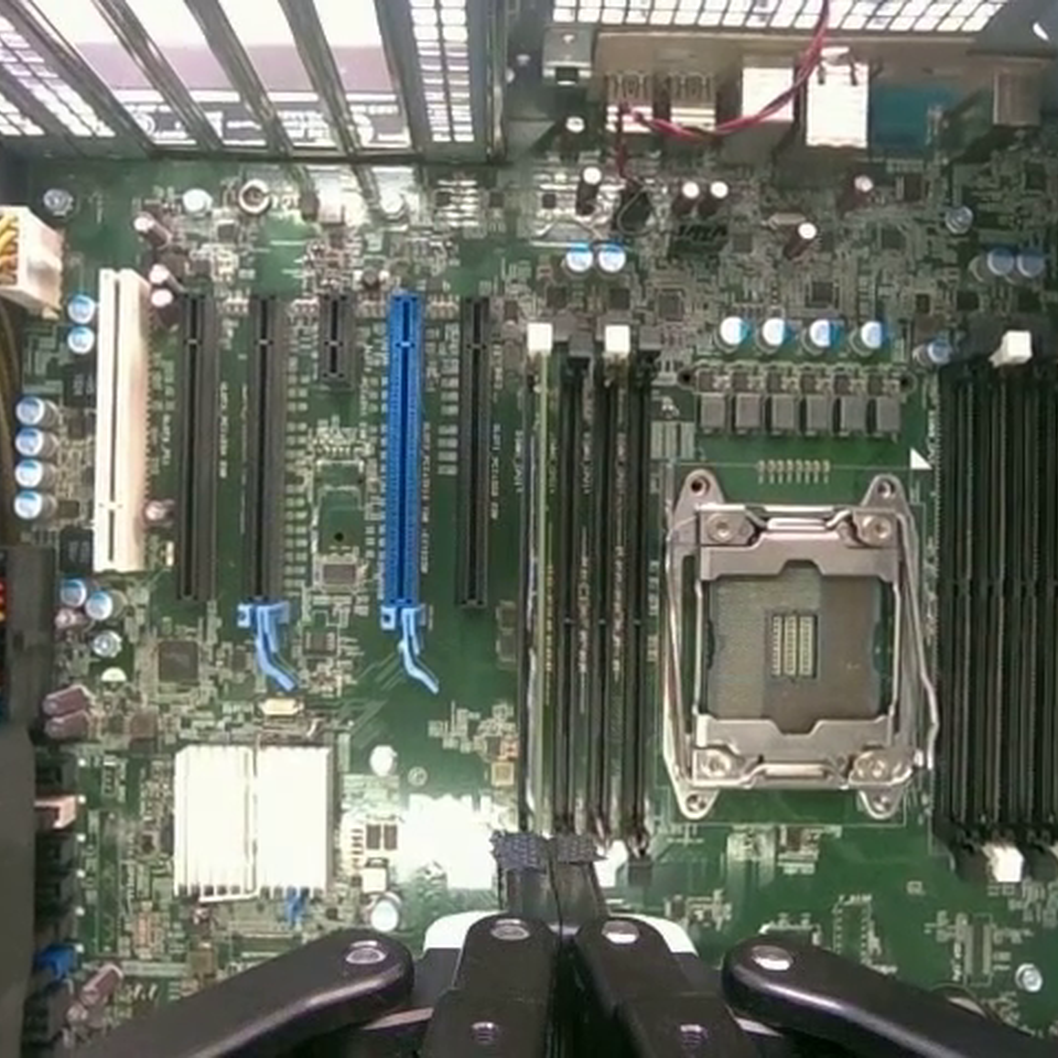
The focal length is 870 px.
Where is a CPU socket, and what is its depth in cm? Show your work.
Pixel: (796, 682)
Edges: (796, 509), (800, 789)
Span in the image = √((800 − 796)² + (789 − 509)²) = 280 px
Real span ≈ 8.2 cm
Depth = focal length × real span ÷ span in the image = 870 × 8.2 ÷ 280 = 25.5 cm
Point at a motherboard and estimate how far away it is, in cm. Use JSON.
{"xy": [576, 490], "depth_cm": 25.8}
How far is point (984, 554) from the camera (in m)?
0.256
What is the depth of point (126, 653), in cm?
25.8
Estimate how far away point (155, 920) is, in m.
0.257
